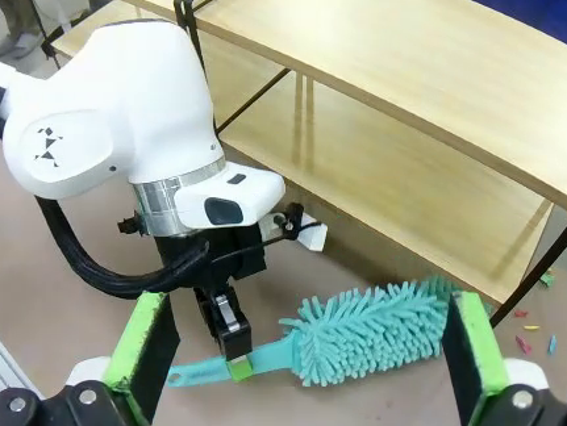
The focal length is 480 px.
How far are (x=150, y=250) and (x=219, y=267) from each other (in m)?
0.315

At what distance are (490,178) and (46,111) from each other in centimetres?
47.9

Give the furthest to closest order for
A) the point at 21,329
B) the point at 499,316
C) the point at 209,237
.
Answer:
the point at 21,329 > the point at 499,316 > the point at 209,237

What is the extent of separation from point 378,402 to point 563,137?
0.386 metres

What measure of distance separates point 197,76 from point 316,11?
147mm

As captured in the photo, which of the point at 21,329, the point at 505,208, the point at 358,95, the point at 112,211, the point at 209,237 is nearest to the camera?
the point at 358,95

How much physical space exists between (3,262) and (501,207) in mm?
739

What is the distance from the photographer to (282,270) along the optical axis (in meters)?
0.665

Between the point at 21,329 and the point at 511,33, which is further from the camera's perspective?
the point at 21,329

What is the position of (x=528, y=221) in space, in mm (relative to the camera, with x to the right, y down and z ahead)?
(282, 13, 499)

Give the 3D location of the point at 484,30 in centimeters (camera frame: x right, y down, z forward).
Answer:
(19.9, -17.8, 41.6)

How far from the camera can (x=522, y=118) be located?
348mm

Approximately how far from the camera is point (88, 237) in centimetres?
70.7

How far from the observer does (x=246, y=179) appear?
390 millimetres

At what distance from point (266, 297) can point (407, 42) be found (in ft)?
1.271

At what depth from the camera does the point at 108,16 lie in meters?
0.770

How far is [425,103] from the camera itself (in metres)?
0.358

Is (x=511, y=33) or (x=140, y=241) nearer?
(x=511, y=33)

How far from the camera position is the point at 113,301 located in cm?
64.8

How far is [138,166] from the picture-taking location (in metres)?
0.366

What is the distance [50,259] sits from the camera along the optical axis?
68.7 centimetres

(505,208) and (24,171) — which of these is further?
(505,208)

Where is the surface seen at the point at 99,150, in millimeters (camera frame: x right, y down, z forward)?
(-140, -46, 341)
